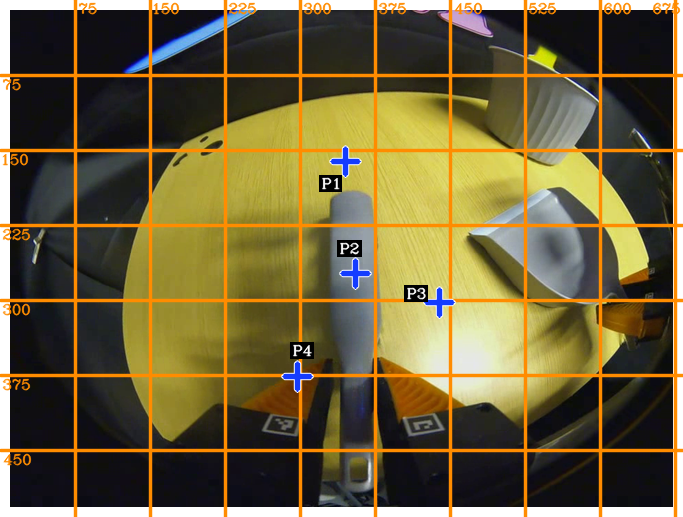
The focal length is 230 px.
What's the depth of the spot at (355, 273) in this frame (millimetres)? 138mm
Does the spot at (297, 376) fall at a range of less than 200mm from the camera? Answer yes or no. yes
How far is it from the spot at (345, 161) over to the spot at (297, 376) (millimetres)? 280mm
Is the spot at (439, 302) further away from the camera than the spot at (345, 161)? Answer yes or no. no
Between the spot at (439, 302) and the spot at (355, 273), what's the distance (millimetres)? 101mm
